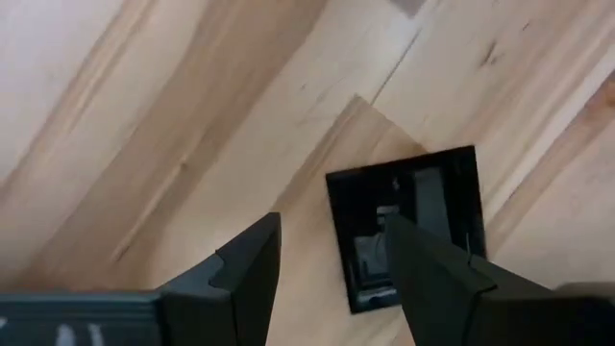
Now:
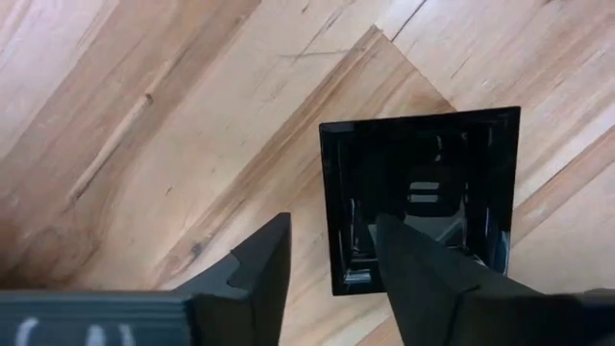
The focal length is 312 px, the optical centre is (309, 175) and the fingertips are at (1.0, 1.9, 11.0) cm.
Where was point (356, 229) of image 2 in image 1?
[364, 258]
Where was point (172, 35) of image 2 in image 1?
[198, 118]
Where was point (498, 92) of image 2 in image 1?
[456, 134]
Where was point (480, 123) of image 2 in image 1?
[448, 159]
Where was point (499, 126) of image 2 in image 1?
[463, 159]
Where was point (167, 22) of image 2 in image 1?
[193, 110]
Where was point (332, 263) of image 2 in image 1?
[349, 285]
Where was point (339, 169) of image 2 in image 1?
[344, 208]
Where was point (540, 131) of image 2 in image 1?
[493, 161]
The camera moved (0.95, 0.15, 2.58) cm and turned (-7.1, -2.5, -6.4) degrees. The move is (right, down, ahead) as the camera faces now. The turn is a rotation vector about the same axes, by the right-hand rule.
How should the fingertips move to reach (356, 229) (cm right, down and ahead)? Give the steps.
Same point in image 1: (364, 258)
Lens distortion: small
Without the rotation = (364, 258) rotated by (7.1, 2.5, 6.4) degrees = (369, 224)
Disparity in x = 369 − 356 = 13 px
Pixels from centre = 369 − 309 = 60 px
Depth = (focal length × move right − pixels from centre × move ahead) / disparity = (312 × 0.95 − 60 × 2.58) / 13 = (296.4 − 154.8) / 13 = 141.6 / 13 = 10.9 cm
Right of the camera = (x − centre x) × depth / focal length = (356 − 309) × 10.9 / 312 = 1.6 cm
Down from the camera = (y − centre y) × depth / focal length = (229 − 175) × 10.9 / 312 = 1.9 cm
Offset = (right, down, depth) − fingertips = (1.6, 1.9, 10.9) − (1.0, 1.9, 11.0) = (0.6, 0.0, -0.1) cm
If I closed now, would that point be between the fingertips? yes
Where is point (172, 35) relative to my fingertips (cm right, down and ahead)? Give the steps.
Same point in image 1: (198, 118)
Lens distortion: small
Without the rotation = (198, 118) rotated by (7.1, 2.5, 6.4) degrees = (219, 66)
Disparity in x = 219 − 172 = 47 px
Pixels from centre = 219 − 309 = -90 px
Depth = (focal length × move right − pixels from centre × move ahead) / disparity = (312 × 0.95 − (-90) × 2.58) / 47 = (296.4 − (-232.2)) / 47 = 528.6 / 47 = 11.2 cm
Right of the camera = (x − centre x) × depth / focal length = (172 − 309) × 11.2 / 312 = -4.9 cm
Down from the camera = (y − centre y) × depth / focal length = (35 − 175) × 11.2 / 312 = -5.0 cm
Offset = (right, down, depth) − fingertips = (-4.9, -5.0, 11.2) − (1.0, 1.9, 11.0) = (-5.9, -6.9, 0.2) cm
If I closed now, would that point be between the fingertips? no
